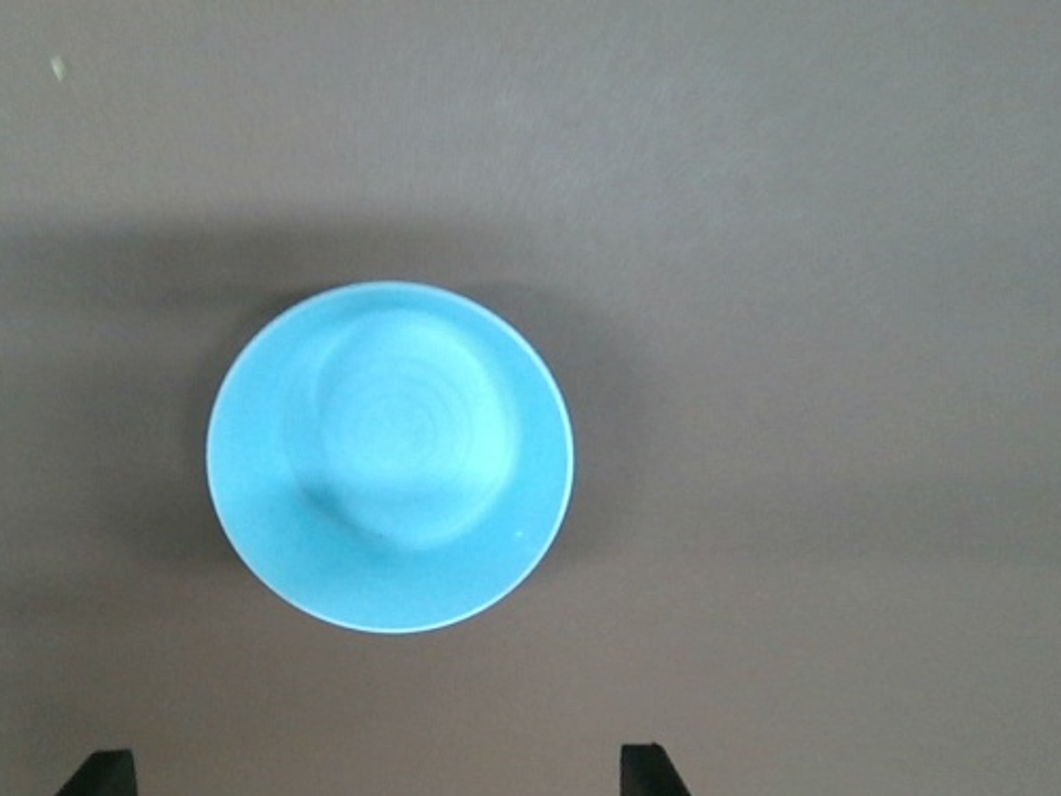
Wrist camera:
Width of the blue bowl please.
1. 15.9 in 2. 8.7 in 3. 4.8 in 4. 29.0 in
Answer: 3
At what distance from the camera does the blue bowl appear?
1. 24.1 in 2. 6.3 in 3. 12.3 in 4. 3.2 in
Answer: 3
